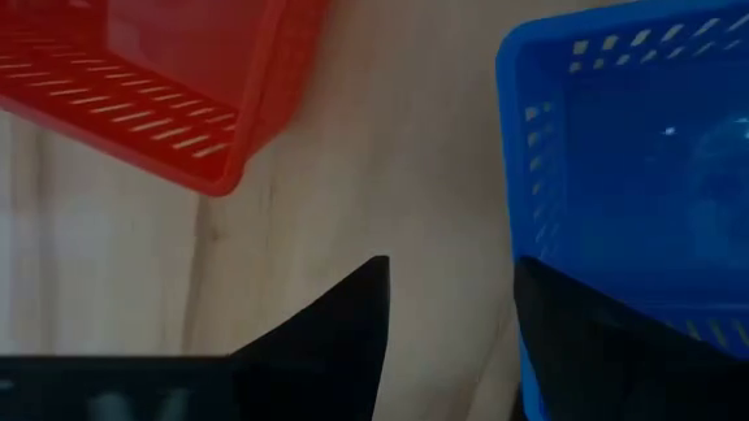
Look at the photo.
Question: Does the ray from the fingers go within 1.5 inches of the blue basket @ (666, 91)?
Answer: No

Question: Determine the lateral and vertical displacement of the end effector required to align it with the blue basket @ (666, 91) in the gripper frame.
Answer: 3.3 inches right; 1.6 inches up

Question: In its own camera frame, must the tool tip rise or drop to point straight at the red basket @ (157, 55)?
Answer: Up

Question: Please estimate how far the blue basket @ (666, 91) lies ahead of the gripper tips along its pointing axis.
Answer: 2.7 inches

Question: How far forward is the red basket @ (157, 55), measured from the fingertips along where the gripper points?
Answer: 3.5 inches

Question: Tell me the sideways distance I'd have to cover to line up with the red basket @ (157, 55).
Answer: 4.7 inches left

